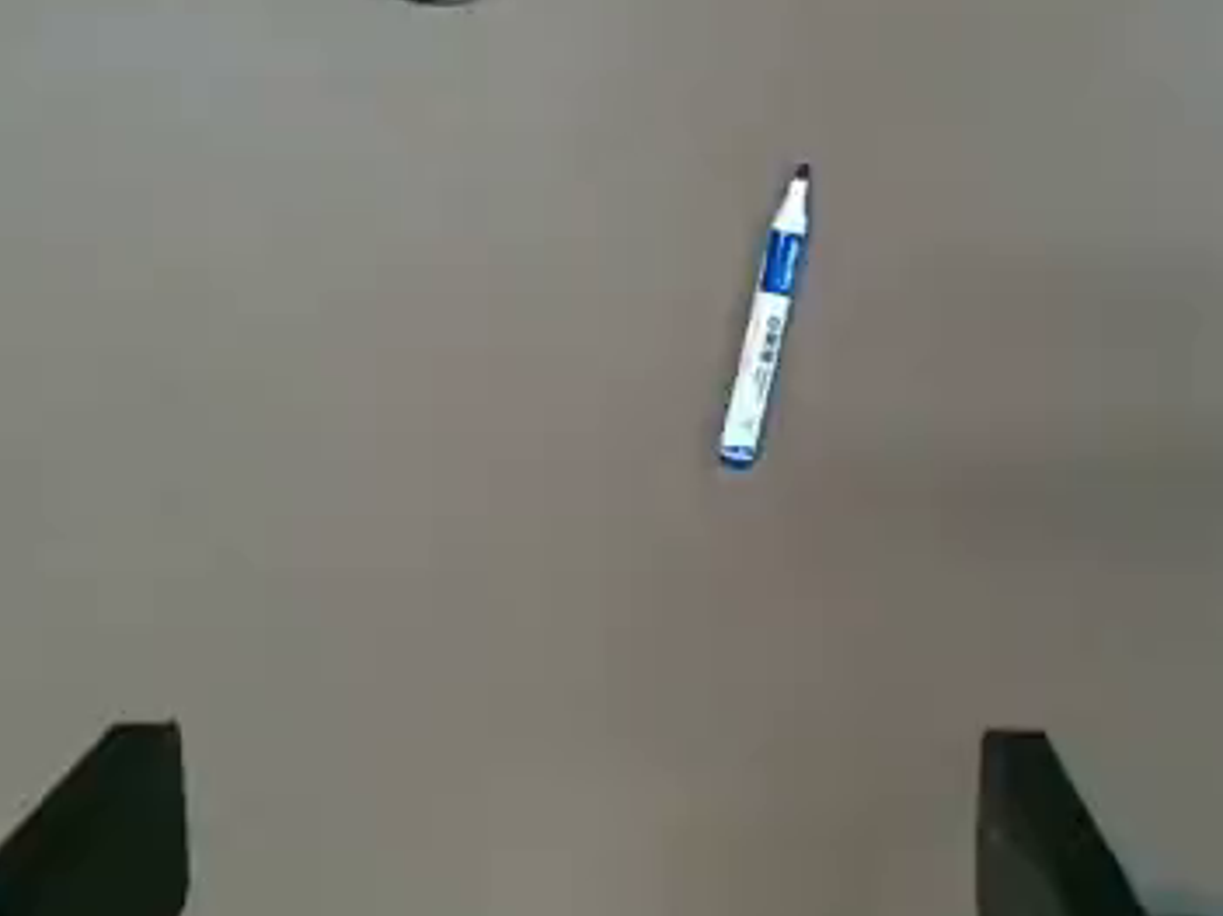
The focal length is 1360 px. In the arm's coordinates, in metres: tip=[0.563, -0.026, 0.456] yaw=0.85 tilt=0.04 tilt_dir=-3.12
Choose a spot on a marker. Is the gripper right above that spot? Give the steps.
Marker: at (764, 332)
Where the gripper would land: (687, 325)
Offset right in the image ≈ 0.035 m
Offset up in the image ≈ -0.002 m
Image right, in the arm's axes = (cos(yaw), sin(yaw)) = (cos(0.85), sin(0.85)) = (0.660, 0.751)
Image up, in the arm's axes = (-sin(yaw), cos(yaw)) = (-0.751, 0.660)
Move = offset right * image right + offset up * image up = 0.035 * (0.660, 0.751) + (-0.002) * (-0.751, 0.660) = (0.025, 0.025) m
Target = tip + move = (0.563, -0.026) + (0.025, 0.025) = (0.588, -0.001) m
Distance to move = sqrt(0.025^2 + 0.025^2) = 0.035 m
Lined up (within 0.02 m)? 0.035 >= 0.02, so no
